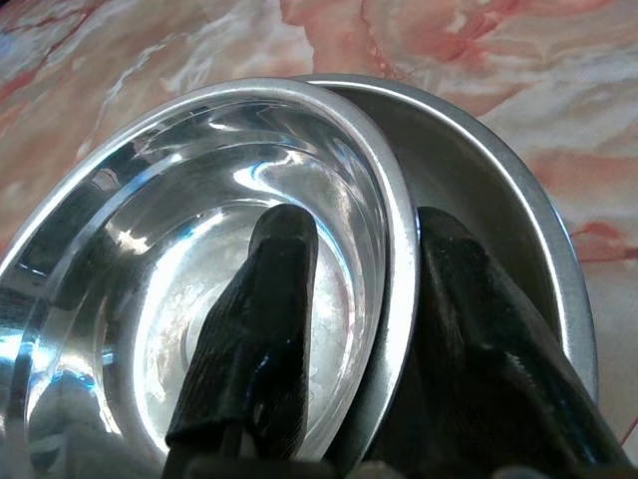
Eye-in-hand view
* **the steel bowl at pixel x=200, y=250 range from camera:** 0.157 metres
* **d(the surface at x=292, y=178, the steel bowl at pixel x=200, y=250):** 0.049 metres
* **closest between the surface at x=389, y=218 and the surface at x=568, y=26:** The surface at x=389, y=218
* **viewer distance to the surface at x=292, y=178:** 0.138 metres
* **proximity winner the surface at x=583, y=254 vs the surface at x=78, y=75:** The surface at x=583, y=254
